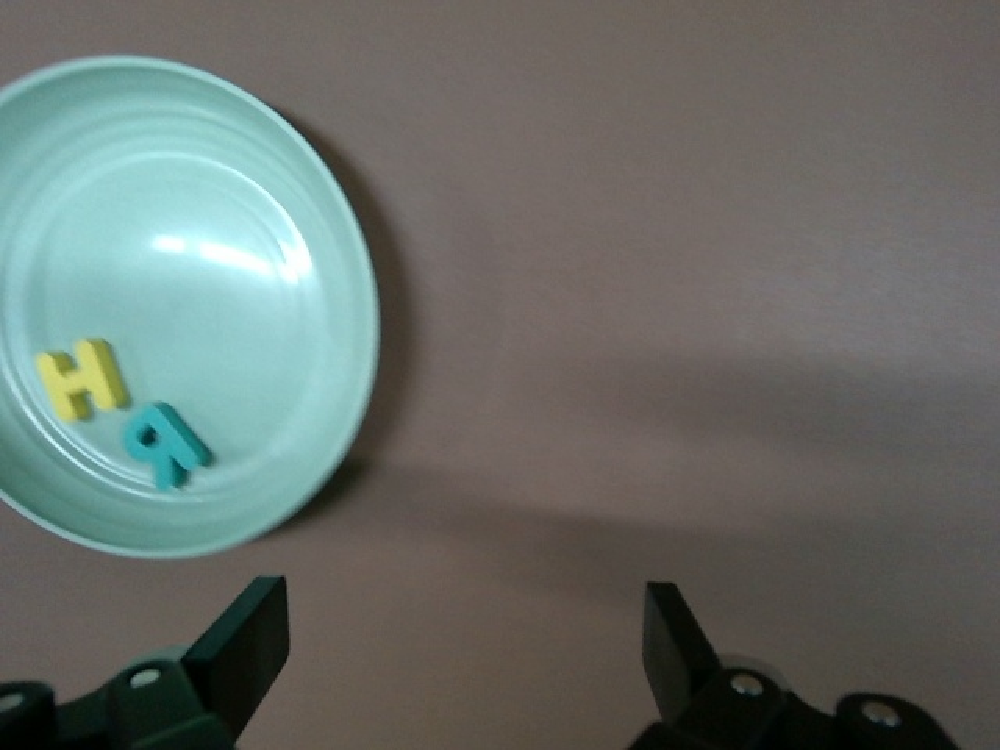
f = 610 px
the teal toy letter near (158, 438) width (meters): 0.032
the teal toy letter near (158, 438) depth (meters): 0.269
